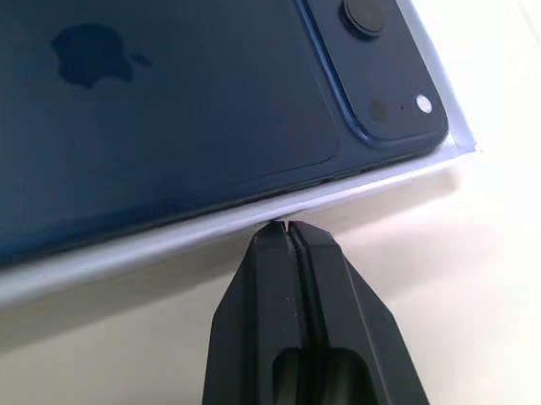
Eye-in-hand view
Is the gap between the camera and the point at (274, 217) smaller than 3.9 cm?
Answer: no
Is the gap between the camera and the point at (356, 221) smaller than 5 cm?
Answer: no
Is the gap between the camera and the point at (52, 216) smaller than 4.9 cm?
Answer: no
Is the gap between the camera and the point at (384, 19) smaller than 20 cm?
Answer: yes
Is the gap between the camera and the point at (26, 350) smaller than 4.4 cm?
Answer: no
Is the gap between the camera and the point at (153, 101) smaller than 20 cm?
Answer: yes
